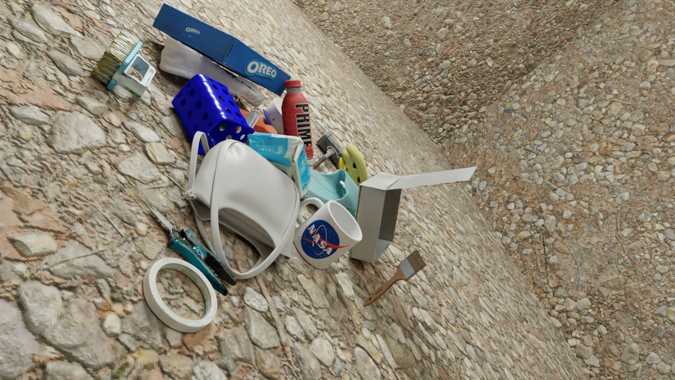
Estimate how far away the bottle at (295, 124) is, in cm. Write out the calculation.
Edge pixels: (300, 81), (307, 158)
Physical size across the view ≈ 17.1 cm
Apparent size = √((307 - 300)² + (158 - 81)²) = 77 px
Focal length ≈ 480 px
Distance from the camera = focal length · physical size / apparent size = 480 · 17.1 / 77 = 106.6 cm
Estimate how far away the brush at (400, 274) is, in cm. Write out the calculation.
Edge pixels: (363, 305), (422, 257)
Physical size across the view ≈ 14.1 cm
Apparent size = √((422 - 363)² + (305 - 257)²) = 76 px
Distance from the camera = focal length · physical size / apparent size = 480 · 14.1 / 76 = 89.1 cm
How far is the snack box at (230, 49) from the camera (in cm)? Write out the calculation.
Edge pixels: (157, 13), (284, 84)
Physical size across the view ≈ 30.4 cm
Apparent size = √((284 - 157)² + (84 - 13)²) = 145 px
Distance from the camera = focal length · physical size / apparent size = 480 · 30.4 / 145 = 100.6 cm
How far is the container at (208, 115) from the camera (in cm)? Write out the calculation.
Edge pixels: (197, 74), (241, 142)
Physical size across the view ≈ 13.9 cm
Apparent size = √((241 - 197)² + (142 - 74)²) = 81 px
Distance from the camera = focal length · physical size / apparent size = 480 · 13.9 / 81 = 82.4 cm
